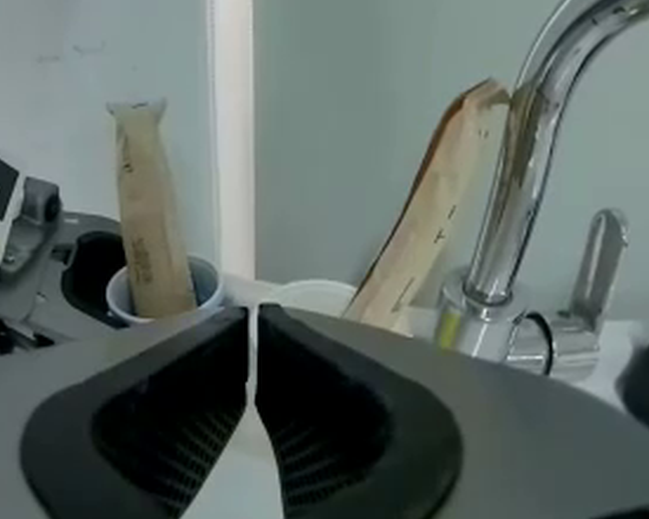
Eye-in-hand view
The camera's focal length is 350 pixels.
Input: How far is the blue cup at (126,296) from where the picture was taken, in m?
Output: I'd estimate 0.225 metres.
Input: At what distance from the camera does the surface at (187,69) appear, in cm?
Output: The depth is 29.3 centimetres.
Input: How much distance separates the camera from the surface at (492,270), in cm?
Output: Around 17.6 centimetres.
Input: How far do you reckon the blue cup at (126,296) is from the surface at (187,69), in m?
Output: About 0.222 metres.
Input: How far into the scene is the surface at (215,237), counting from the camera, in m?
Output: 0.421 metres or so.
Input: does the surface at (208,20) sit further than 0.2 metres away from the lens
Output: Yes.
